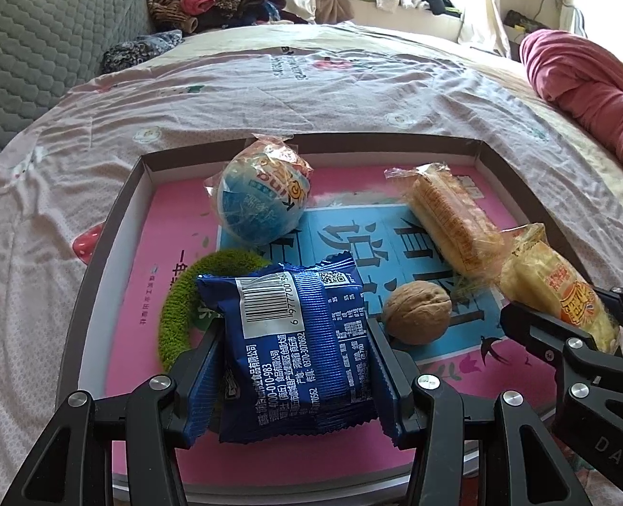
Input: How far is the spot at pixel (461,345) from me, looking through this camera? Round it. Reply in plain English.
Output: The spot at pixel (461,345) appears at a camera distance of 14cm.
Input: How far does the camera sit from the spot at pixel (424,161)? Round it. Reply in plain English.
Output: The range from the camera to the spot at pixel (424,161) is 24cm.
Input: How far does the camera sit from the spot at pixel (453,285)? Round it. Reply in plain English.
Output: Relative to the camera, the spot at pixel (453,285) sits at a depth of 16cm.
Input: Farther one, the spot at pixel (291,422) or the spot at pixel (462,221)? Reply in plain English.
Output: Of the spot at pixel (291,422) and the spot at pixel (462,221), the more distant from the viewpoint is the spot at pixel (462,221).
Input: need distance the spot at pixel (424,161) to the spot at pixel (203,57)
Round it. Reply in plain English.
Output: The direct distance between the spot at pixel (424,161) and the spot at pixel (203,57) works out to 55cm.
Input: Is it the case that the spot at pixel (203,57) is closer to the camera than the spot at pixel (184,422)?
Output: No.
Input: What's the as-the-crow-flies distance from the spot at pixel (184,422) to the spot at pixel (453,285)? Round it. Reply in plain English.
Output: Measured in 3D, the distance from the spot at pixel (184,422) to the spot at pixel (453,285) is 16cm.
Input: dist the spot at pixel (462,221) to the spot at pixel (291,422)? Round it. Reply in plain English.
Output: distance from the spot at pixel (462,221) to the spot at pixel (291,422) is roughly 14cm
